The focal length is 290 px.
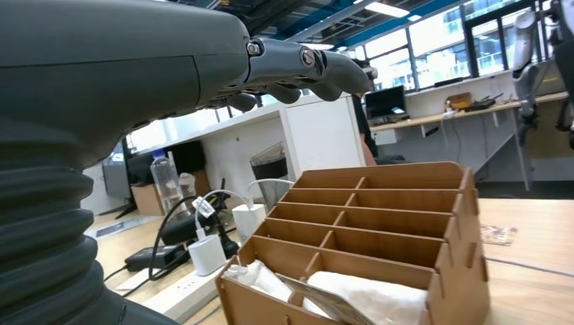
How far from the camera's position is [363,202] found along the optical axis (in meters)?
0.262

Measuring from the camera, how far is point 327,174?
30.3 cm

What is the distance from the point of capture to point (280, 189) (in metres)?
0.590

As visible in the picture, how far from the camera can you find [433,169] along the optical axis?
0.238 meters

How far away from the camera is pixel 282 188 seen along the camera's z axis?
0.591 meters

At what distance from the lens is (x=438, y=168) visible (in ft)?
0.774
